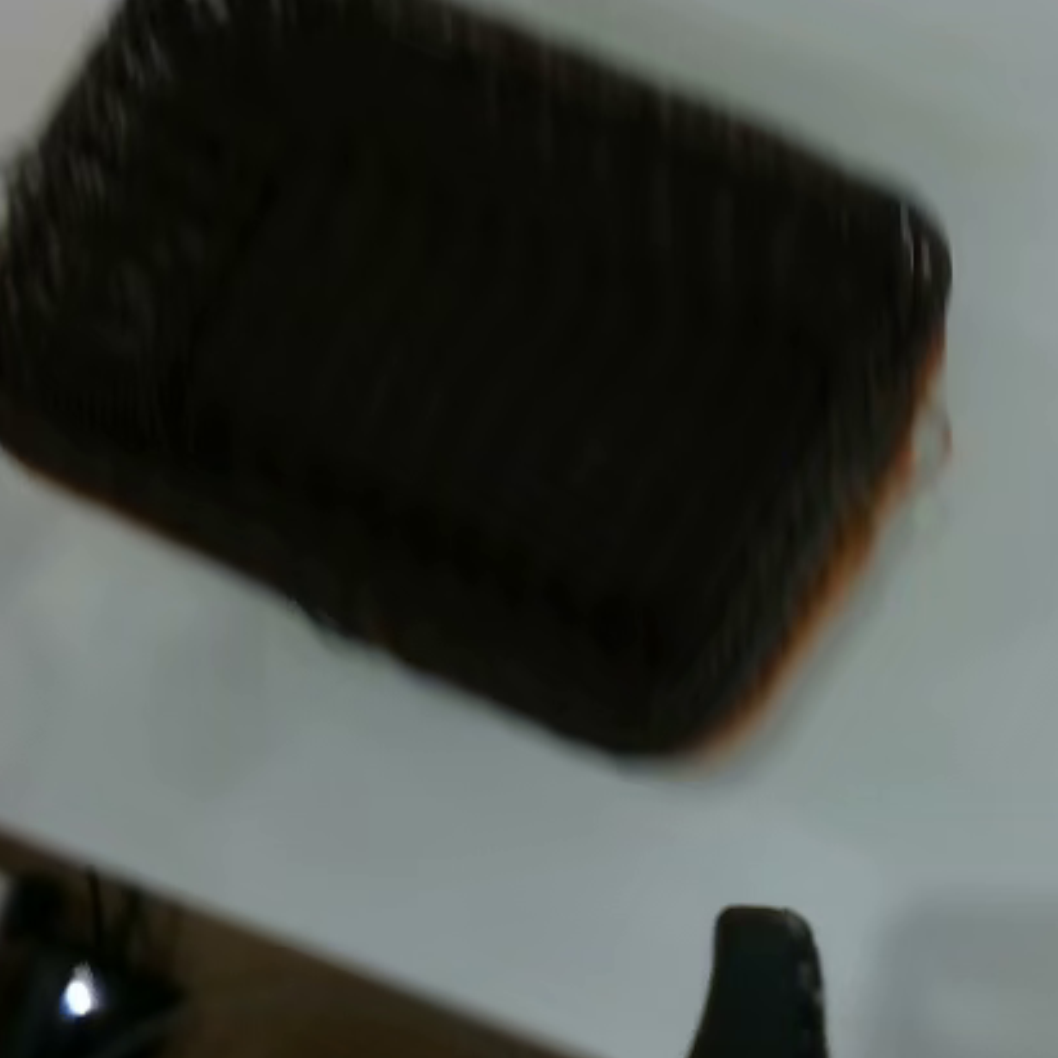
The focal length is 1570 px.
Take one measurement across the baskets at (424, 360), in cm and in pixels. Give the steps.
True size ≈ 21.9 cm
Edges: (307, 616), (569, 46)
Size in pixels = sqrt((569 - 307)^2 + (616 - 46)^2) = 627 px
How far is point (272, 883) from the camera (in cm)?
63.3
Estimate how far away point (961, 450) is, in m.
0.618
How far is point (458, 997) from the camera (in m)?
0.614
